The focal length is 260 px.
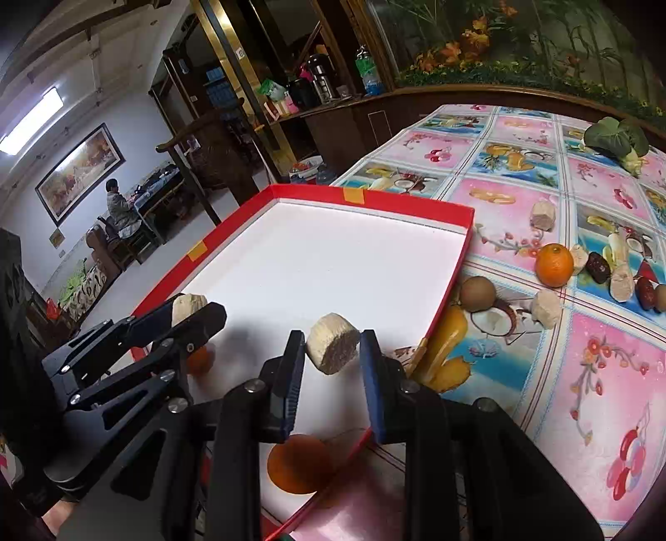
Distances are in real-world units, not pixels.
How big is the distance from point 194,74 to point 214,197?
6.420ft

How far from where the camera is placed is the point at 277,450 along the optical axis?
102 mm

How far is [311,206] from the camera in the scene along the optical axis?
304 mm

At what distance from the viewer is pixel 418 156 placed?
1.104 feet

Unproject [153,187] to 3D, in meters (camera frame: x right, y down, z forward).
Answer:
(-2.426, -1.189, 2.763)

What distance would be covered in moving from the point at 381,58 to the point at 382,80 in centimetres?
13.7

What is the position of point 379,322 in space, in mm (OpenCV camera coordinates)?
(33, 32, 168)

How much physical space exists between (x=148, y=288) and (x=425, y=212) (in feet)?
9.388

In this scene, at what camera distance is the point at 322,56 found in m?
1.296

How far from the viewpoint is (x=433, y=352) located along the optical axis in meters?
0.144

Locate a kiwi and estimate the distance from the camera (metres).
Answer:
[478, 293], 0.141 metres

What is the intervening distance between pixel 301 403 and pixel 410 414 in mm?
93

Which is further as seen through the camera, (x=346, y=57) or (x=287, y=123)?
(x=287, y=123)

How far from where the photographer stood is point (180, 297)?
0.147m

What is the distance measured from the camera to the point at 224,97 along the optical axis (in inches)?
142.18

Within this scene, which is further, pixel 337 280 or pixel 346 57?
pixel 346 57

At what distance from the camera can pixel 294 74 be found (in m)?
1.596

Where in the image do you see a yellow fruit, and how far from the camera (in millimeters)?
[443,346], 145 millimeters

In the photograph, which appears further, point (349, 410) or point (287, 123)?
point (287, 123)

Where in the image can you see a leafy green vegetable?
[616,139]
